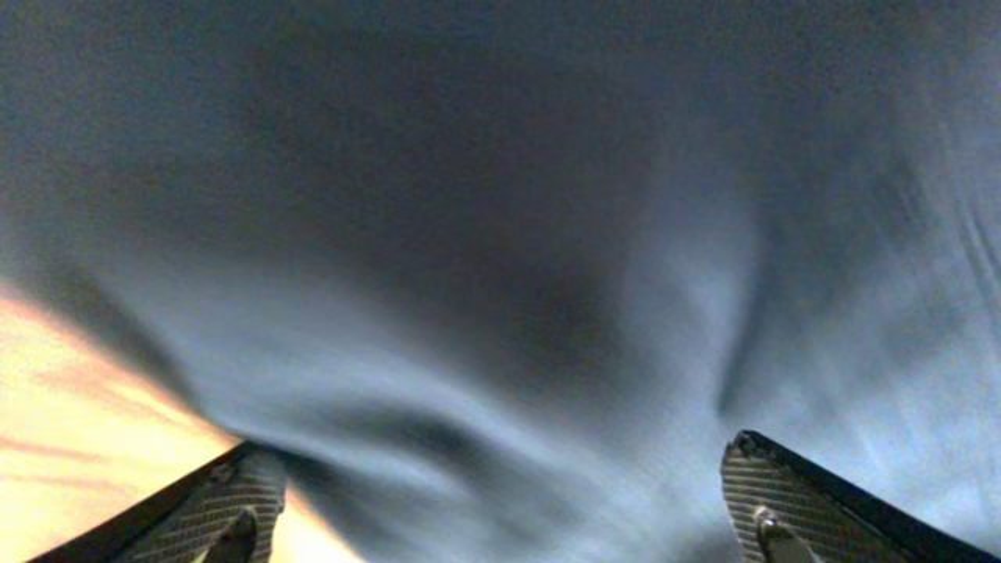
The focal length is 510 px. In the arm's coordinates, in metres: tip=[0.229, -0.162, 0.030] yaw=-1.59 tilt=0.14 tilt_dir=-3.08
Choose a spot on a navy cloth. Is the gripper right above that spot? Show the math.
Navy cloth: pixel (505, 243)
Spot straight below the gripper: (499, 321)
Error right in the picture ≈ 0.002 m
Error up in the picture ≈ 0.023 m
Picture right, in the arm's axes = (cos(yaw), sin(yaw)) = (cos(-1.59), sin(-1.59)) = (-0.019, -1.000)
Picture up, in the arm's axes = (-sin(yaw), cos(yaw)) = (1.000, -0.019)
Move = error right × picture right + error up × picture up = 0.002 × (-0.019, -1.000) + 0.023 × (1.000, -0.019) = (0.023, -0.002) m
New position = tip + move = (0.229, -0.162) + (0.023, -0.002) = (0.252, -0.164) m
Length of the move = √(0.023² + (-0.002)²) = 0.023 m
Lined up (within 0.02 m)? 0.023 ≥ 0.02, so no
